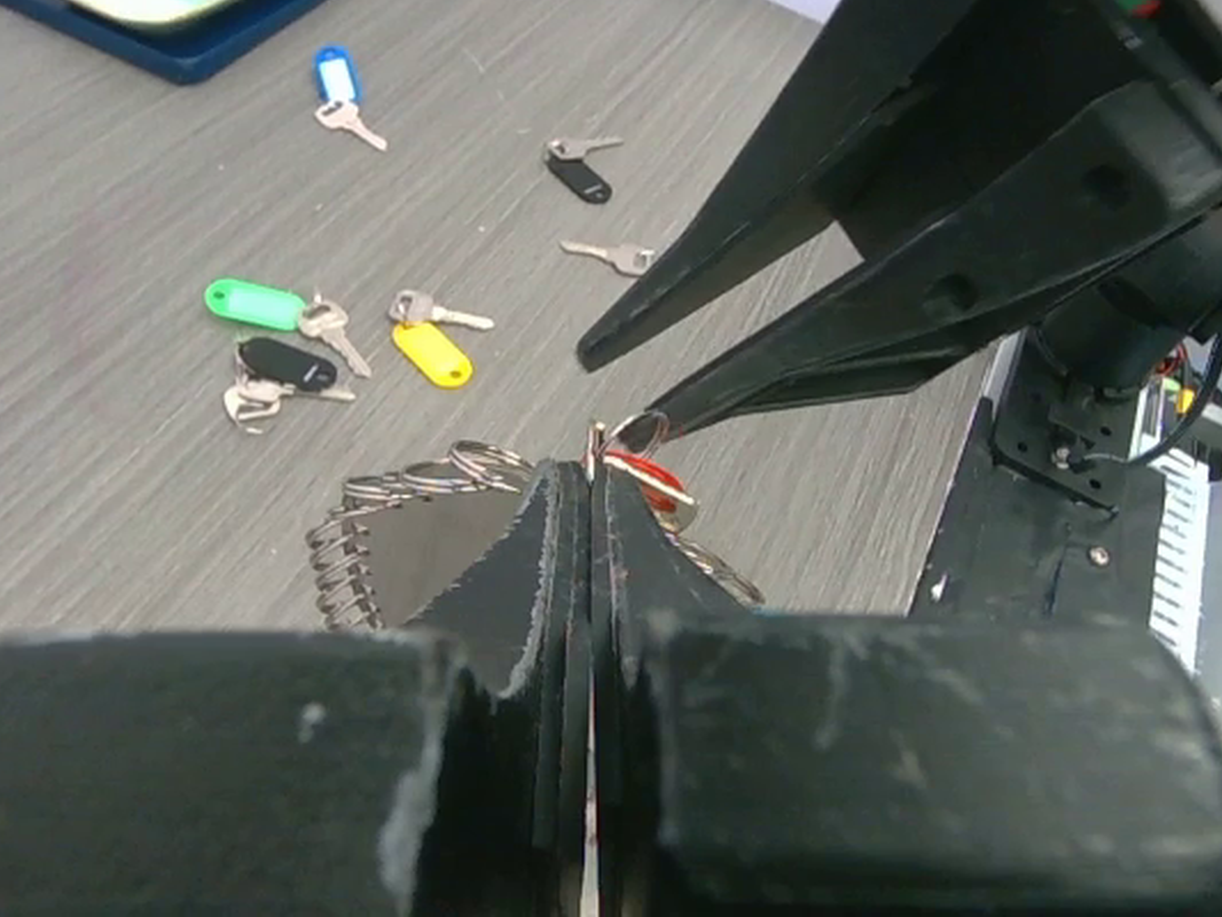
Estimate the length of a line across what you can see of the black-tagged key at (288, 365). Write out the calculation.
Physical size ≈ 4.7 cm
Endpoints: (240, 349), (336, 381)
Size in pixels = √((336 − 240)² + (381 − 349)²) = 101 px
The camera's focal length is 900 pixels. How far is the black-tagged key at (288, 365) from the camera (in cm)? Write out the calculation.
Distance from the camera = focal length × physical size ÷ size in pixels = 900 × 4.7 ÷ 101 = 41.9 cm
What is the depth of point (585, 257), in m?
0.51
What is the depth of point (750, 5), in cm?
72.1
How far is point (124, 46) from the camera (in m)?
0.54
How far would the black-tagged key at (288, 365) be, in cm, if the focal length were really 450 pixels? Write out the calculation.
Distance from the camera = focal length × physical size ÷ size in pixels = 450 × 4.7 ÷ 101 = 20.9 cm
